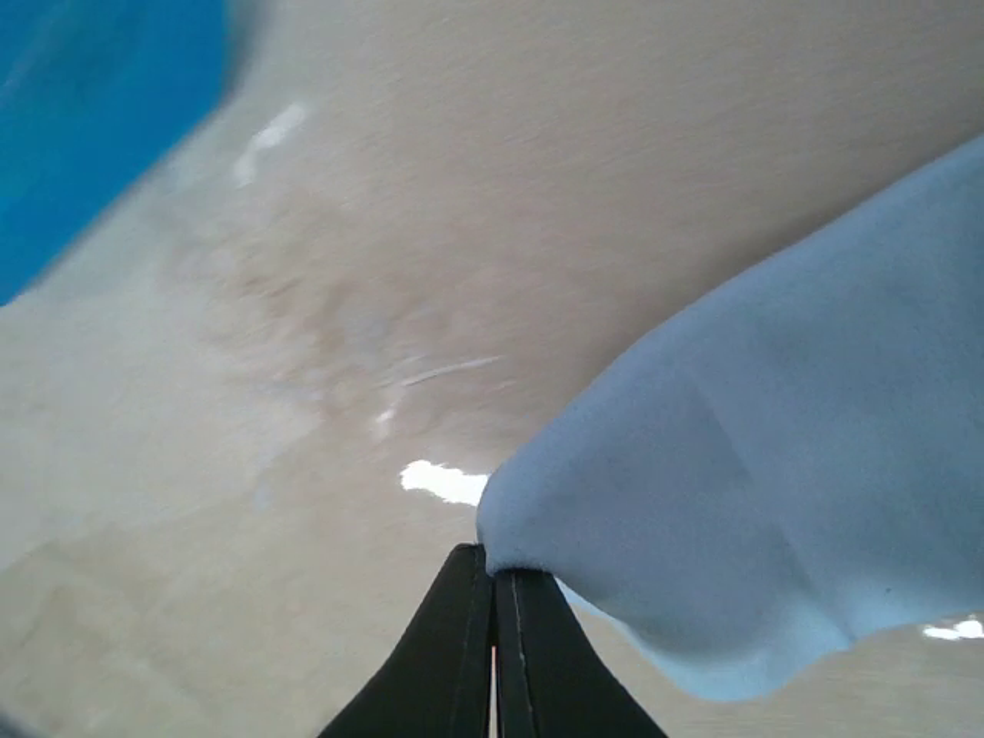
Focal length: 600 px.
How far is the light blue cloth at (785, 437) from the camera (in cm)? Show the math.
Real size ~ 6.3 cm
Opposite edges: (703, 297), (896, 626)
Size in the image = sqrt((896 - 703)**2 + (626 - 297)**2) = 381 px
Distance from the camera = focal length * real size / size in the image = 600 * 6.3 / 381 = 9.9 cm
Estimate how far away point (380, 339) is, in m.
0.135
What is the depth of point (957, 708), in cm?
9.9
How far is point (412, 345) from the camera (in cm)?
13.2
